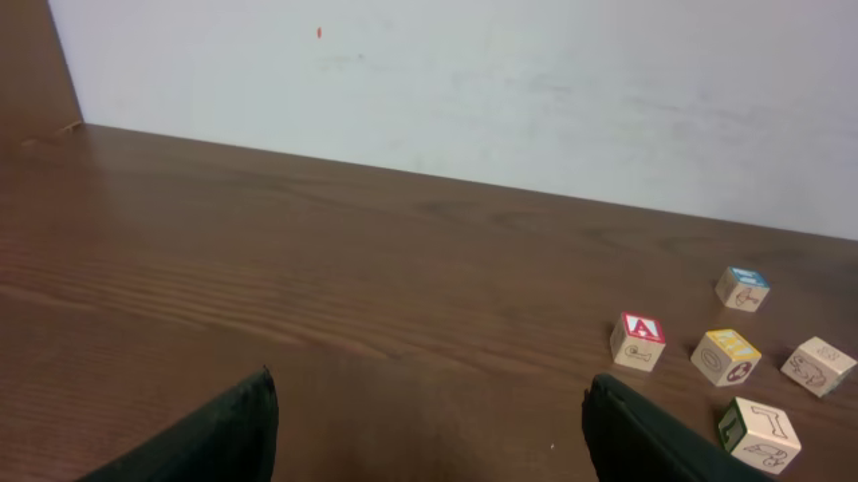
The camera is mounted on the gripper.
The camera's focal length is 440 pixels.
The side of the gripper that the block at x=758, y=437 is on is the right.
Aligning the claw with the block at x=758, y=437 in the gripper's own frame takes 7.9 in right and 5.9 in down.
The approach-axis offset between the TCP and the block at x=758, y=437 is 4.5 in.
